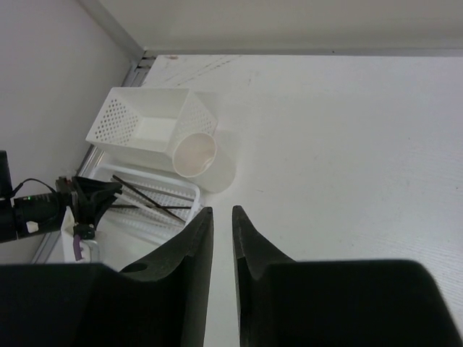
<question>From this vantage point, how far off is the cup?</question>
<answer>Approximately 48.5 centimeters</answer>
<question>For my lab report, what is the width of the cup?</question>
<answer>Approximately 7.2 centimeters</answer>
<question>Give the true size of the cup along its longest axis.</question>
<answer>Approximately 10.4 centimeters</answer>
